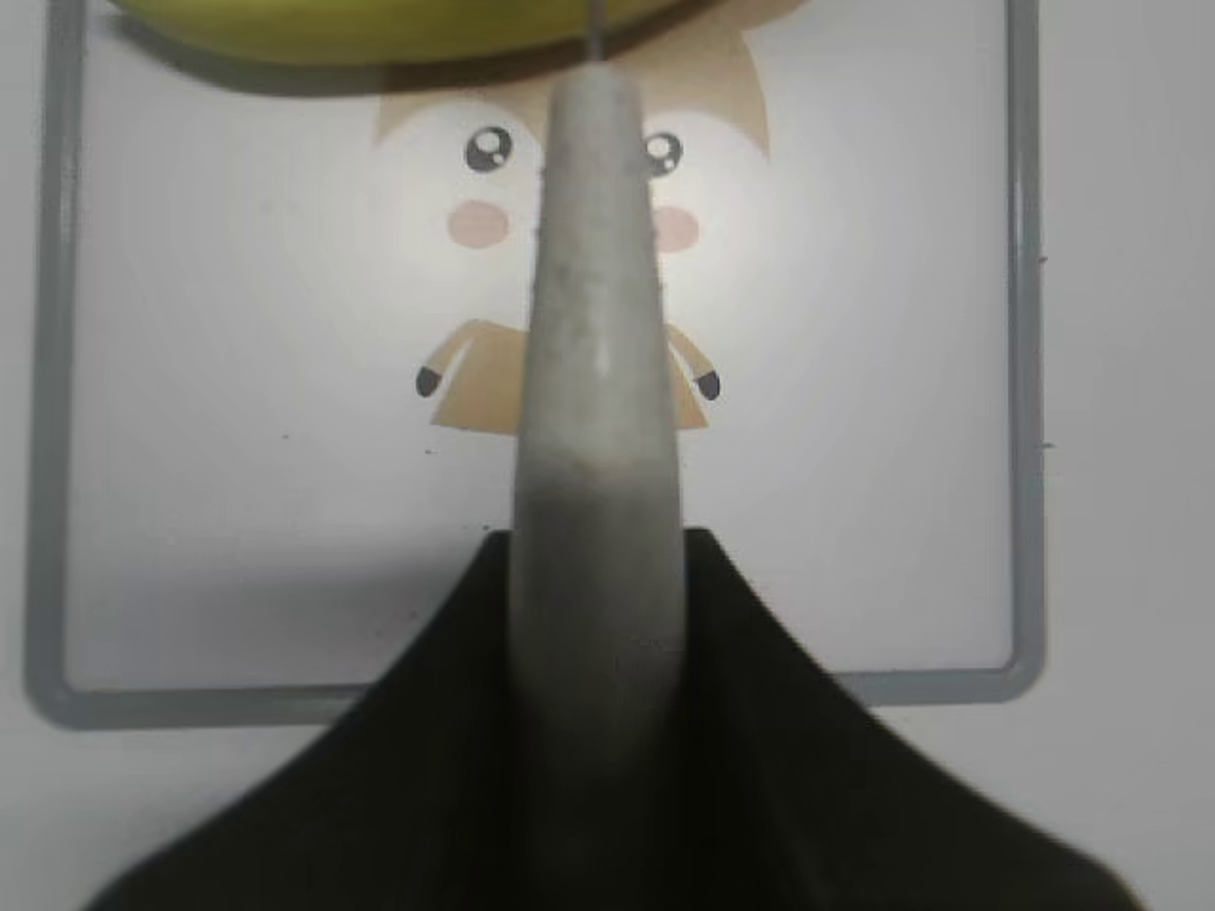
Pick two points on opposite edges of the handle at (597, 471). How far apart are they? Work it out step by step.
Real size ≈ 1.6 cm
Edges: (517, 471), (678, 471)
Apparent size = 678 − 517 = 161 px
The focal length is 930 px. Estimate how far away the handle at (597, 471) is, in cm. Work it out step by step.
Distance = focal length × real size / apparent size = 930 × 1.6 / 161 = 9.2 cm
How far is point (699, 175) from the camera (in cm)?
21.2
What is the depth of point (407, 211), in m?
0.207
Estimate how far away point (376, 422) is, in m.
0.205
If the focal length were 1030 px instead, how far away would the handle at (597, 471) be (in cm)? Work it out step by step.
Distance = focal length × real size / apparent size = 1030 × 1.6 / 161 = 10.2 cm
